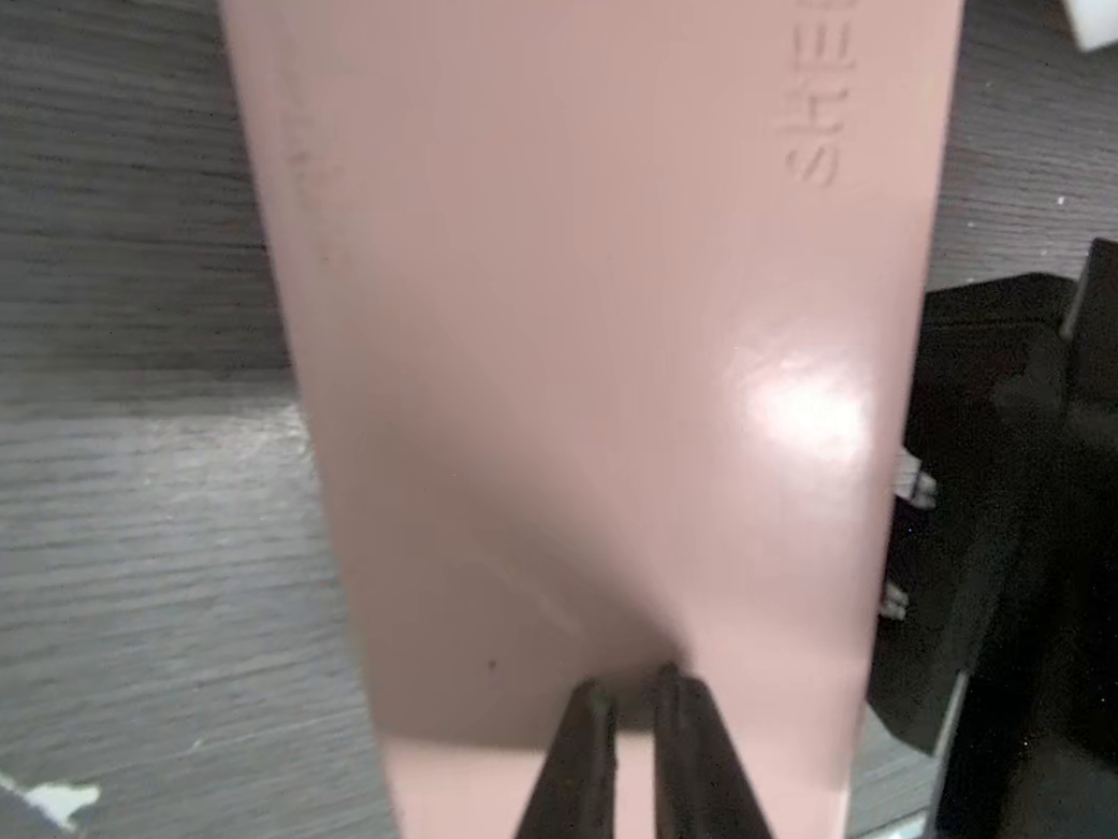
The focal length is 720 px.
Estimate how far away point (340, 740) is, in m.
0.151
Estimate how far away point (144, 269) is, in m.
0.109
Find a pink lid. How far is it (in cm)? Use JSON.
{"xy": [579, 144], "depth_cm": 6.8}
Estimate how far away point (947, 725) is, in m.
0.106
